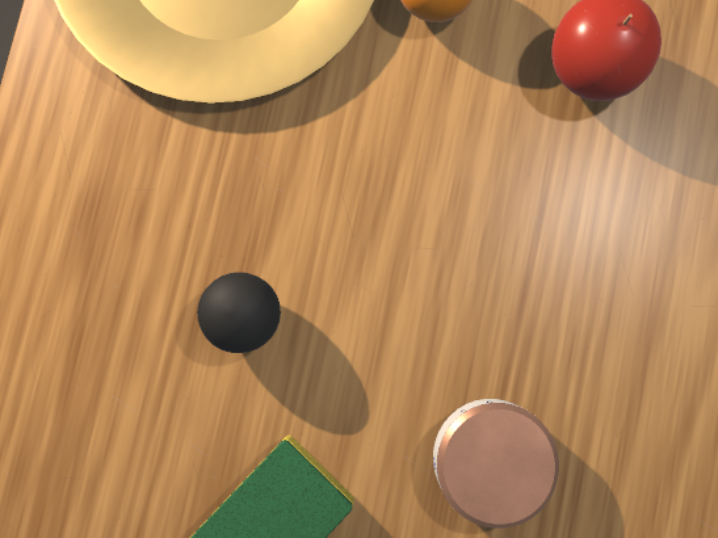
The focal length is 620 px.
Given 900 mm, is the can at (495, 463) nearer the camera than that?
Yes.
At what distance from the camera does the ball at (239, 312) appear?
412 mm.
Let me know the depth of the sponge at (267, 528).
425 mm.
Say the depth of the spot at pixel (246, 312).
413 mm.
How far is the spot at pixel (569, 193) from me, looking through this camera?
472 mm.
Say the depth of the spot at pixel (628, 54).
414 mm.
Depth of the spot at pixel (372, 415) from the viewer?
457 mm.
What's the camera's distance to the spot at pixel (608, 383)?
455 mm.
